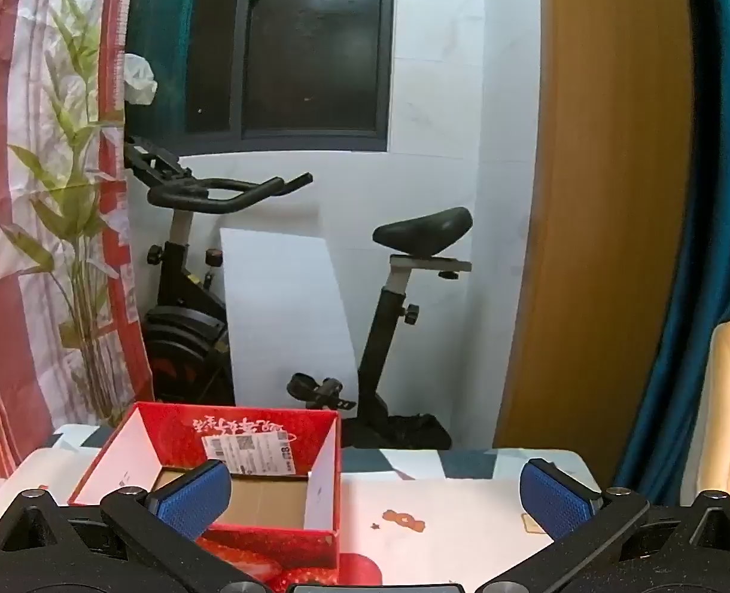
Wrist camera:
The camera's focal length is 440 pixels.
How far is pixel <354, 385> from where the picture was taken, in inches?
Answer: About 47.1 in.
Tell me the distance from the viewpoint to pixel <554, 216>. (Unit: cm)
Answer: About 75.0 cm.
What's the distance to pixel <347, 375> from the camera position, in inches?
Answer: About 47.0 in.
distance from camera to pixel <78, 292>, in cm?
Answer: About 79.8 cm.
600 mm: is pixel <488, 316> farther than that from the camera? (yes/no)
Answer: Yes.
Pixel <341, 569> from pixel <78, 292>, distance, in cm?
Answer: About 74.4 cm.
